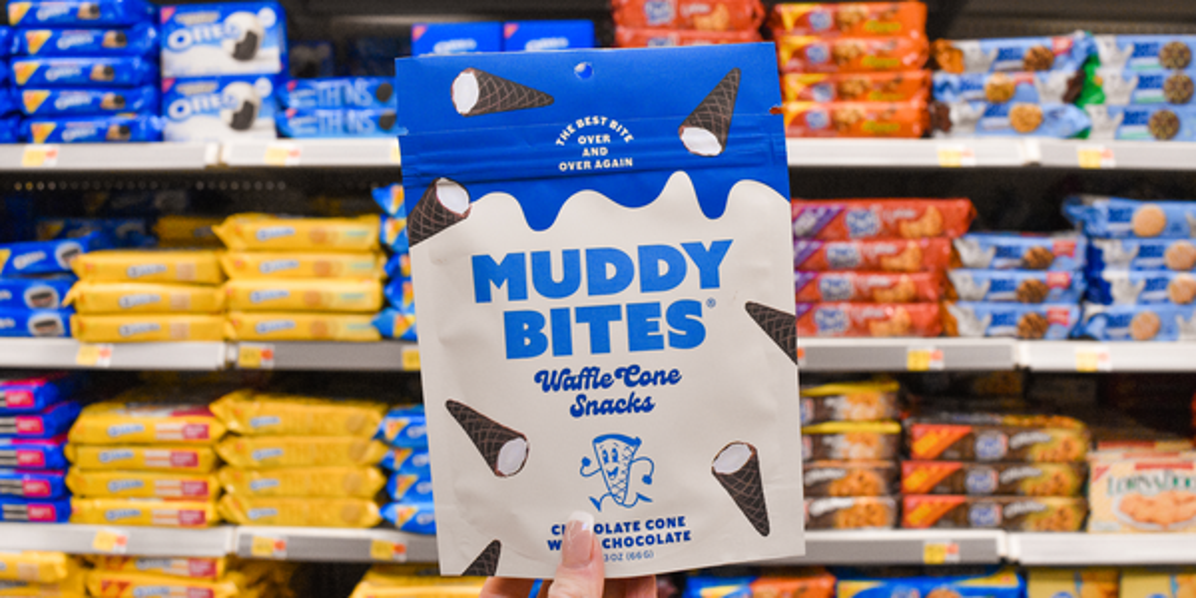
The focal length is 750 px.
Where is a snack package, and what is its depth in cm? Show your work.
Pixel: (991, 479)
Opposite edges: (901, 477), (1083, 479)
Apparent size = √((1083 − 901)² + (479 − 477)²) = 182 px
Real size ≈ 17.0 cm
Depth = focal length × real size ÷ apparent size = 750 × 17.0 ÷ 182 = 70.1 cm
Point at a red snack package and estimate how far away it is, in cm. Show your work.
Pixel: (880, 218)
Opposite edges: (794, 220), (975, 214)
Apparent size = √((975 − 794)² + (220 − 214)²) = 181 px
Real size ≈ 16.7 cm
Depth = focal length × real size ÷ apparent size = 750 × 16.7 ÷ 181 = 69.2 cm
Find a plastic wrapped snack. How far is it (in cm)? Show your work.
Pixel: (868, 319)
Opposite edges: (798, 319), (939, 319)
Apparent size = 939 − 798 = 141 px
Real size ≈ 13.1 cm
Depth = focal length × real size ÷ apparent size = 750 × 13.1 ÷ 141 = 69.7 cm
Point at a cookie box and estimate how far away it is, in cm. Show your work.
Pixel: (995, 513)
Opposite edges: (901, 511), (1085, 513)
Apparent size = √((1085 − 901)² + (513 − 511)²) = 184 px
Real size ≈ 17.2 cm
Depth = focal length × real size ÷ apparent size = 750 × 17.2 ÷ 184 = 70.1 cm
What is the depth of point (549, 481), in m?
0.373
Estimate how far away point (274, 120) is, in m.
0.696
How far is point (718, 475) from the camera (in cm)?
37.8
